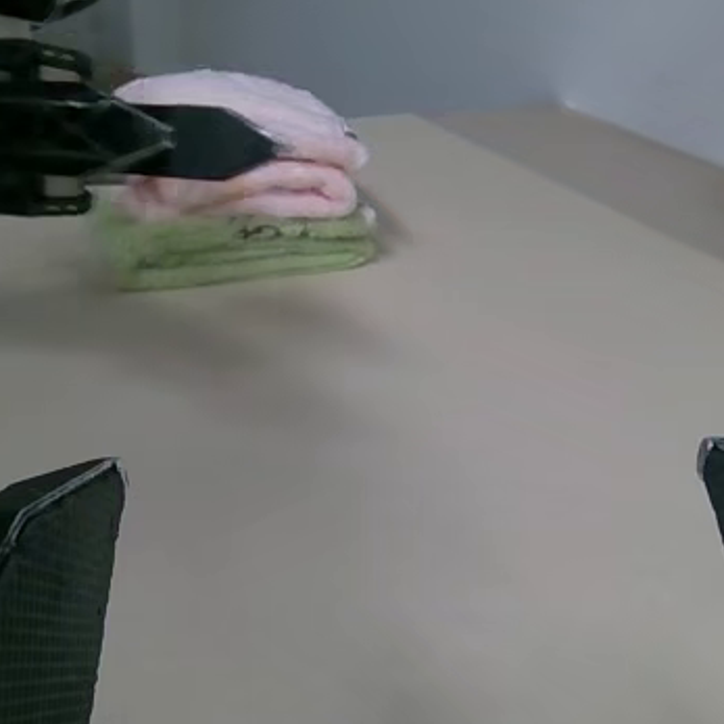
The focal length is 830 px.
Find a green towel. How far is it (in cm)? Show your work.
Position in the image: (192, 251)
Edge pixels: (105, 250), (376, 252)
Apparent size = √((376 - 105)² + (252 - 250)²) = 271 px
Real size ≈ 16.6 cm
Depth = focal length · real size / apparent size = 830 · 16.6 / 271 = 50.8 cm
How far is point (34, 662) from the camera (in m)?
0.072
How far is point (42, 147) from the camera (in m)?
0.309
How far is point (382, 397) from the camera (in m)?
0.395
